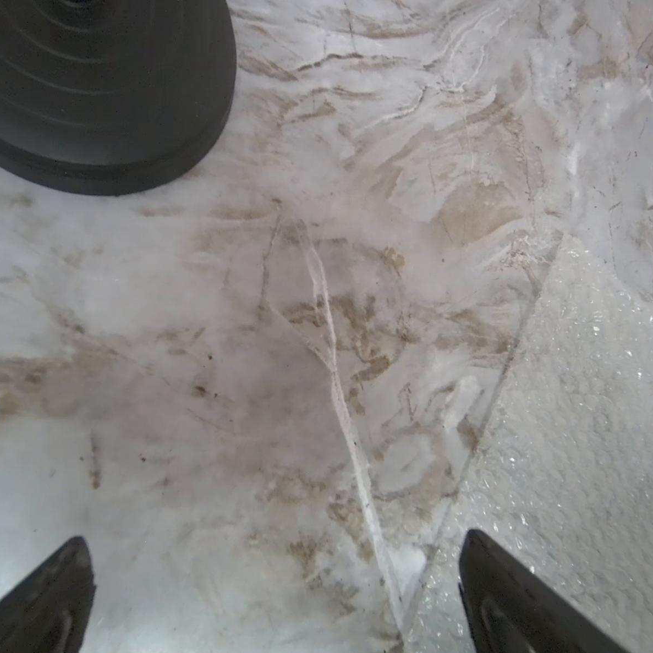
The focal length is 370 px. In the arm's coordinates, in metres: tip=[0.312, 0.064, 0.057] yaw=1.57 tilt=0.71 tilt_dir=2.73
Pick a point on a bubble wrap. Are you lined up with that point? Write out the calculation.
Bubble wrap: pixel (632, 487)
Where the gripper would land if it went straight down: (233, 507)
Offset right in the image: about 0.224 m
Offset up in the image: about -0.007 m, ignoring height (the point only appears above the landing spot because of the viewpoint)
Image right, in the arm's axes = (cos(yaw), sin(yaw)) = (cos(1.57), sin(1.57)) = (0.001, 1.000)
Image up, in the arm's axes = (-sin(yaw), cos(yaw)) = (-1.000, 0.001)
Move = offset right * image right + offset up * image up = 0.224 * (0.001, 1.000) + (-0.007) * (-1.000, 0.001) = (0.007, 0.224) m
New position = tip + move = (0.312, 0.064) + (0.007, 0.224) = (0.319, 0.288) m
Distance to move = sqrt(0.007^2 + 0.224^2) = 0.224 m
Lined up (within 0.02 m)? 0.224 >= 0.02, so no
